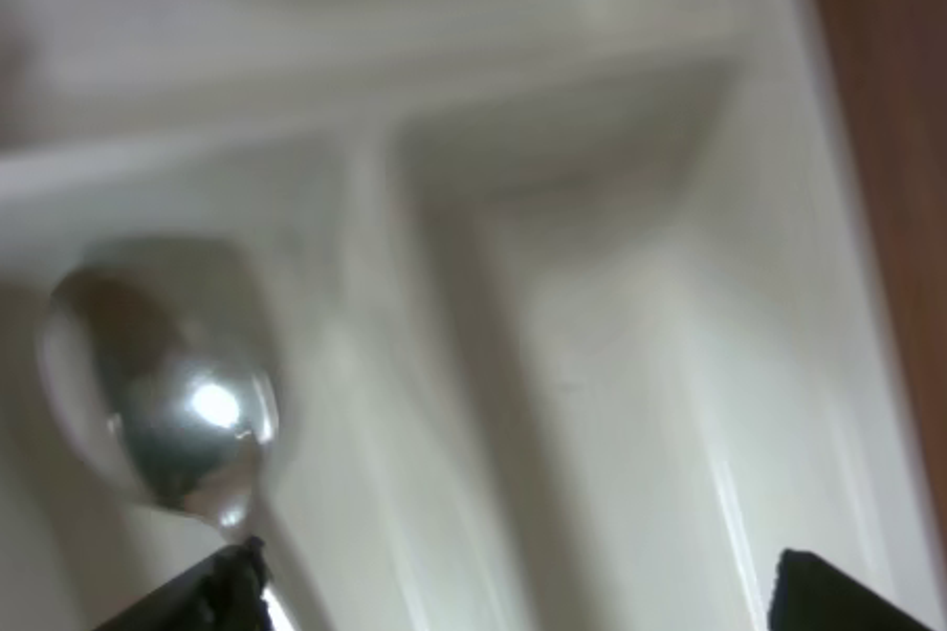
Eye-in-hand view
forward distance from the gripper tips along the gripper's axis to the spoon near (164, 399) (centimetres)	6.7
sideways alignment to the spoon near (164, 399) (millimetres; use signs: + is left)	83
